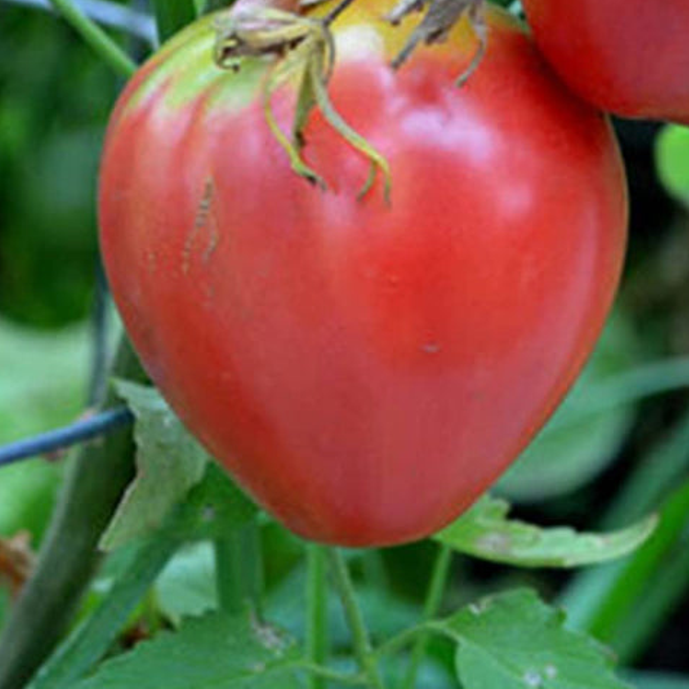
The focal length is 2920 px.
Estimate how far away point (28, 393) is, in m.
0.960
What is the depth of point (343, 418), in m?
0.416
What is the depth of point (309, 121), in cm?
41.0
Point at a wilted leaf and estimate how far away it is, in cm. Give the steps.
Location: (534, 540)
Endpoints: (435, 534), (638, 546)
Apparent size = √((638 − 435)² + (546 − 534)²) = 203 px
Actual size ≈ 3.5 cm
Depth = focal length × actual size / apparent size = 2920 × 3.5 / 203 = 50.3 cm
